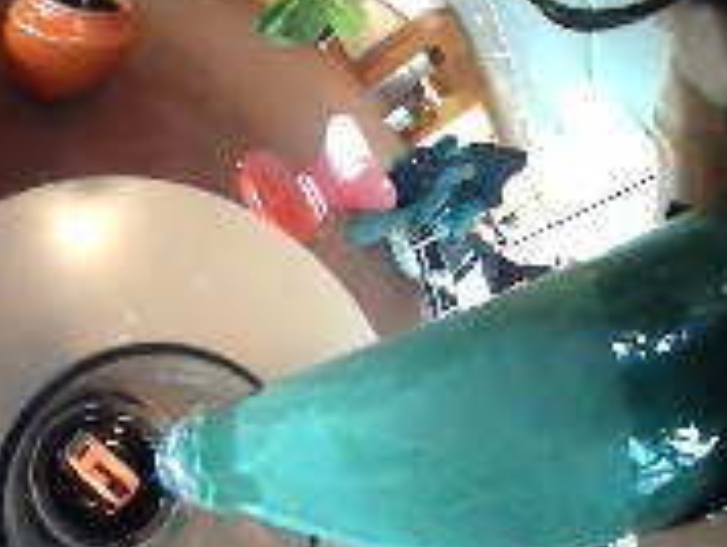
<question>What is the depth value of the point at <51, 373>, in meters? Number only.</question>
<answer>0.19</answer>
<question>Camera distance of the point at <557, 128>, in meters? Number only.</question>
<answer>4.63</answer>
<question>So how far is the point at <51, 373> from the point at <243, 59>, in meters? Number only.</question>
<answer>3.48</answer>
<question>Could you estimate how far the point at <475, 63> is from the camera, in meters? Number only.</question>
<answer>5.37</answer>
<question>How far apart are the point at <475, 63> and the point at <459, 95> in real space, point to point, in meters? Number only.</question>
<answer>0.77</answer>
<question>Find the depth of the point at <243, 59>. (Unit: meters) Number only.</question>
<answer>2.64</answer>
